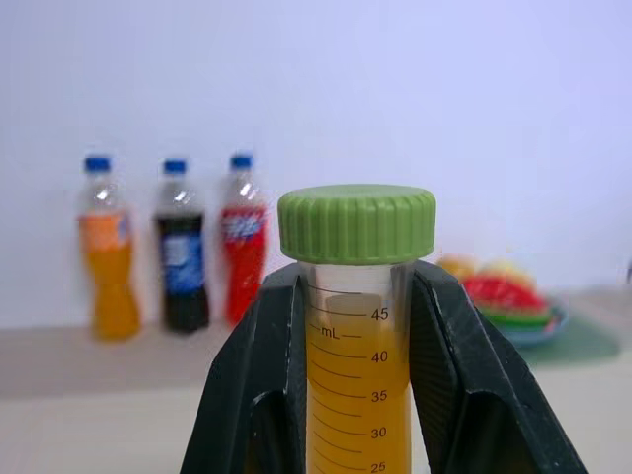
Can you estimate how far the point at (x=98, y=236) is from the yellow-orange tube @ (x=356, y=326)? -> 49.8 centimetres.
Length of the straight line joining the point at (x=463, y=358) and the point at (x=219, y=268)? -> 54.1 centimetres.
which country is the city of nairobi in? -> it's in kenya
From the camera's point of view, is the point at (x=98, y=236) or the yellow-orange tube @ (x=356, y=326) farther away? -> The point at (x=98, y=236).
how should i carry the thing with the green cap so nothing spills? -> keep it upright with the cap screwed on tight, and grip it gently but firmly.
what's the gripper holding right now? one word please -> tube
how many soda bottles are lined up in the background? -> there are three soda bottles in the background.
